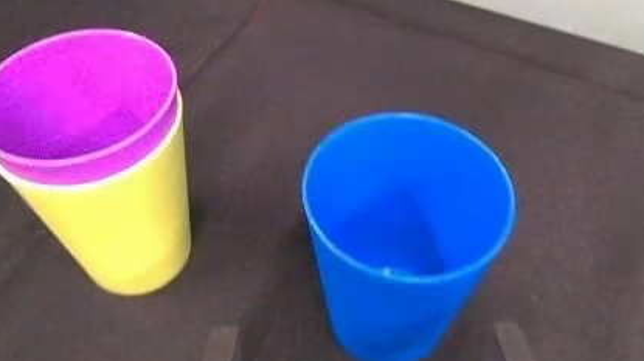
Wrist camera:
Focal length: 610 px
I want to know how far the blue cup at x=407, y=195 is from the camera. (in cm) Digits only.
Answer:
22.7
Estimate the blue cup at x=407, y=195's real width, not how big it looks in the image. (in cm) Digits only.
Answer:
6.0
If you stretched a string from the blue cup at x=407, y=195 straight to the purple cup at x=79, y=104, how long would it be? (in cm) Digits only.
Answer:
12.7
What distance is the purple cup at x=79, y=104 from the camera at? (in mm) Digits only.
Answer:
229
